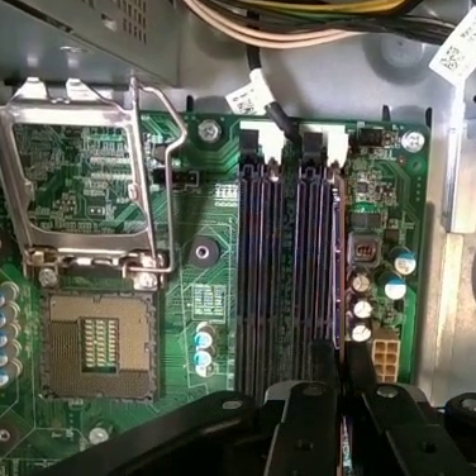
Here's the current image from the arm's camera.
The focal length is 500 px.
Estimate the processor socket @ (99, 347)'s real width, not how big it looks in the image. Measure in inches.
Approximately 1.6 in.
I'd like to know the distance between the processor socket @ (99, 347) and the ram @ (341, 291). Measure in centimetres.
I'd say 9.3 cm.
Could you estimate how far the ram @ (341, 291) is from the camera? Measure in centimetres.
It's 17.6 cm away.
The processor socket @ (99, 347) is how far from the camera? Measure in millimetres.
Close to 186 mm.
